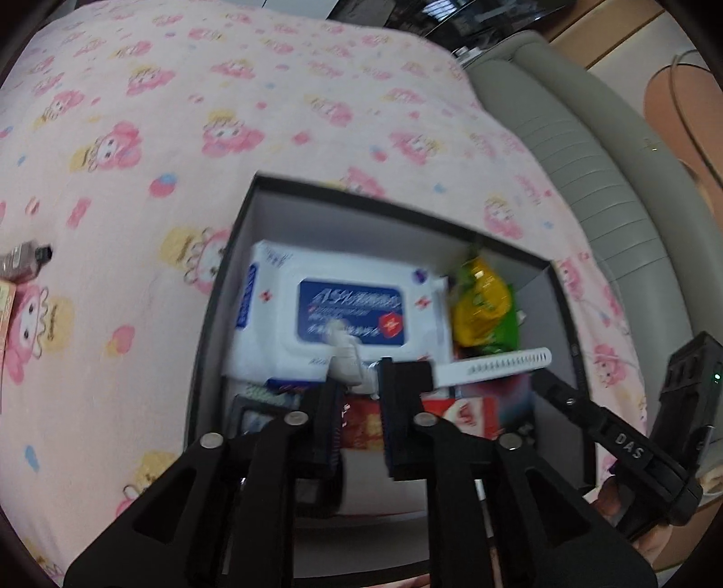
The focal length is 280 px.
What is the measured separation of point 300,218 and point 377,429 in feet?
0.53

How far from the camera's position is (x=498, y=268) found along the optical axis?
0.25 metres

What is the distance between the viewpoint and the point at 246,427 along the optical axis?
0.15 m

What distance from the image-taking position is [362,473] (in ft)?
0.42

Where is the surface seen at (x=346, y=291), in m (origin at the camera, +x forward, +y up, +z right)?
(0.191, 0.003, -0.009)

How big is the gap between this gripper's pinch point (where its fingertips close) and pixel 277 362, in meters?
0.06

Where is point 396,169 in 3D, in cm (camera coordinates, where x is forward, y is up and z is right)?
(37.5, 18.3, 5.4)

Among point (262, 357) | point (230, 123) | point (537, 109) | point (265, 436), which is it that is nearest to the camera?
point (265, 436)

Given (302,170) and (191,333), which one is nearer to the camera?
(191,333)

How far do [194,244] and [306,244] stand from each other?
104mm

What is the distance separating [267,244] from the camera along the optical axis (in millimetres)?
190

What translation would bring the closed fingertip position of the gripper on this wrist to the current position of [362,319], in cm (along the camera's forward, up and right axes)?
(5.5, 1.9, 0.2)

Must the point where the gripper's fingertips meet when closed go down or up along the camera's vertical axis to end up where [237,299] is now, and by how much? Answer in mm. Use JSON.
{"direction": "up", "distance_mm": 32}

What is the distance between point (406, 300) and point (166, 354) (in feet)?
0.60

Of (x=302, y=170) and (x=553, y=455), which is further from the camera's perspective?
(x=302, y=170)

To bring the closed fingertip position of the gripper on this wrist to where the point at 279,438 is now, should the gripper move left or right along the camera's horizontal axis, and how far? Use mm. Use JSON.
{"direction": "left", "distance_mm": 22}

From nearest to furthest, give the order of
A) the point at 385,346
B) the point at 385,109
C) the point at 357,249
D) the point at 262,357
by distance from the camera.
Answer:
1. the point at 262,357
2. the point at 385,346
3. the point at 357,249
4. the point at 385,109

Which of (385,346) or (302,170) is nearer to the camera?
(385,346)

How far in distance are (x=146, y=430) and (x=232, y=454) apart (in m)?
0.13

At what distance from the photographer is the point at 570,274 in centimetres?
41.9

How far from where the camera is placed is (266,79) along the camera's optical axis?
1.154 ft

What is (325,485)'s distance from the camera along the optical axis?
0.460 feet

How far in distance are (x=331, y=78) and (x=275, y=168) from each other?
1.160ft

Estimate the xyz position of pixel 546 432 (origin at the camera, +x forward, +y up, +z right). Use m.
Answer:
(0.205, -0.136, 0.185)

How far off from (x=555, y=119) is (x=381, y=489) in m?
0.95

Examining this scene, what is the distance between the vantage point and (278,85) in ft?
1.18

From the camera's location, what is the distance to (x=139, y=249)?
17.5 cm
